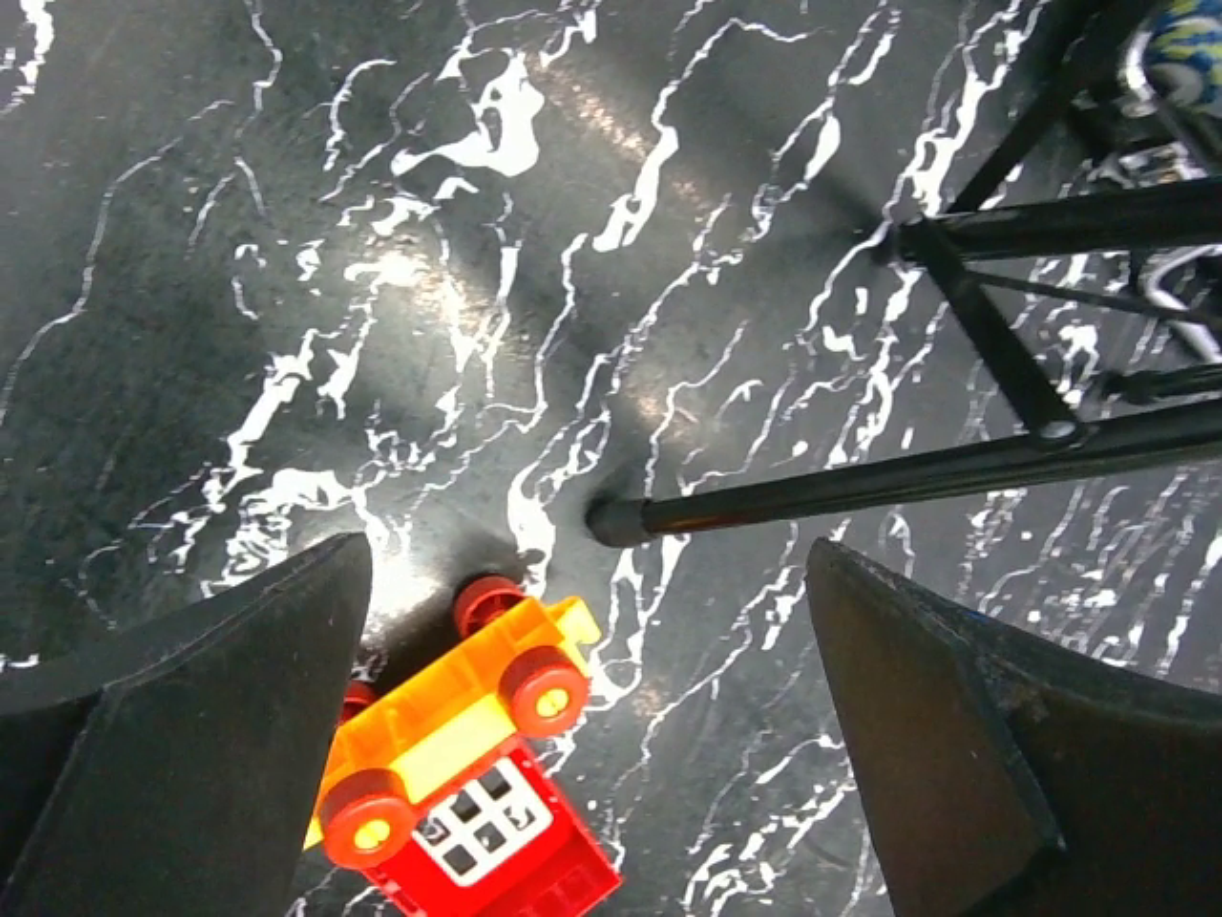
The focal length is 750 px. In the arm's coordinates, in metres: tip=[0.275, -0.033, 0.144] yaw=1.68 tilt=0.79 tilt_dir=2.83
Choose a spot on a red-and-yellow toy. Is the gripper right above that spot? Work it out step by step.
Red-and-yellow toy: at (447, 845)
Where the gripper would land: (451, 458)
Gap right in the image ≈ -0.006 m
Gap up in the image ≈ -0.152 m
Image right, in the arm's axes = (cos(yaw), sin(yaw)) = (cos(1.68), sin(1.68)) = (-0.109, 0.994)
Image up, in the arm's axes = (-sin(yaw), cos(yaw)) = (-0.994, -0.109)
Move = gap right * image right + gap up * image up = -0.006 * (-0.109, 0.994) + (-0.152) * (-0.994, -0.109) = (0.152, 0.011) m
Target = tip + move = (0.275, -0.033) + (0.152, 0.011) = (0.427, -0.022) m
Length of the move = sqrt(0.152^2 + 0.011^2) = 0.152 m
Lined up (within 0.02 m)? 0.152 >= 0.02, so no
